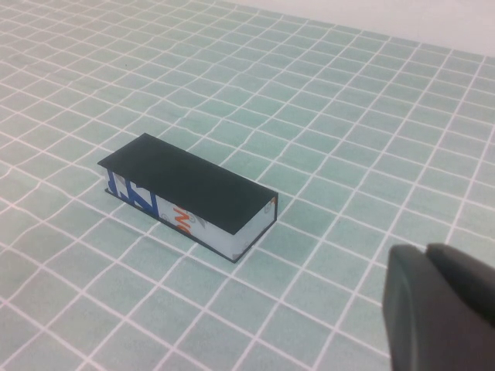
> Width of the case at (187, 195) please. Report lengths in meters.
0.075 meters, roughly.
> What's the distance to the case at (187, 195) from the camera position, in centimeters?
The case at (187, 195) sits about 43.2 centimeters away.
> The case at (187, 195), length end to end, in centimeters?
17.5 centimeters.
